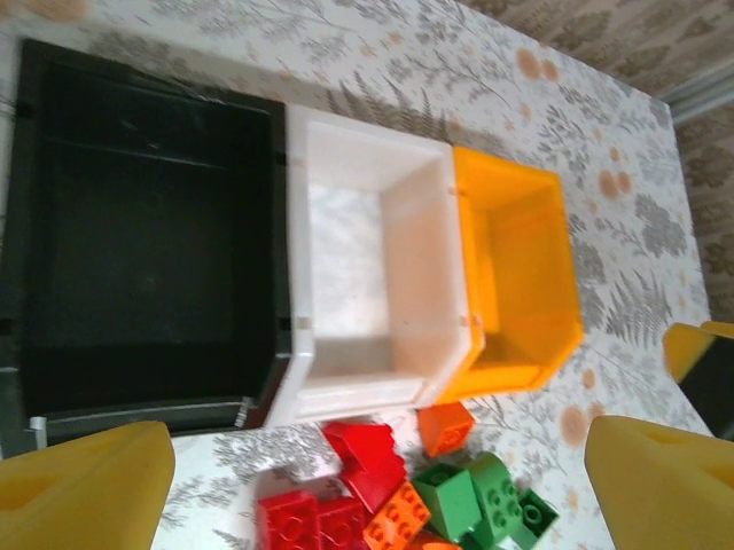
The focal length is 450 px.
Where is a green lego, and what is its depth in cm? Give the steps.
Location: (444, 487)
Edges: (430, 510), (473, 491)
Apparent span = √((473 - 430)² + (510 - 491)²) = 47 px
True span ≈ 3.5 cm
Distance from the camera = focal length · true span / apparent span = 450 · 3.5 / 47 = 33.5 cm
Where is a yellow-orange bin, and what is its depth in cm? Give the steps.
Location: (518, 257)
Edges: (508, 391), (523, 166)
Apparent span = √((523 - 508)² + (391 - 166)²) = 225 px
True span ≈ 17.9 cm
Distance from the camera = focal length · true span / apparent span = 450 · 17.9 / 225 = 35.8 cm
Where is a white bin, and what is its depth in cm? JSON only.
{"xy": [379, 281], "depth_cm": 35.1}
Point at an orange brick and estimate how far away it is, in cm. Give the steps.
Location: (444, 424)
Edges: (421, 434), (473, 421)
Apparent span = √((473 - 421)² + (434 - 421)²) = 54 px
True span ≈ 4.1 cm
Distance from the camera = focal length · true span / apparent span = 450 · 4.1 / 54 = 34.2 cm
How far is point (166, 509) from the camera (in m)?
0.25
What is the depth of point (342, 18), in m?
0.39
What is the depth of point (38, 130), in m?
0.18
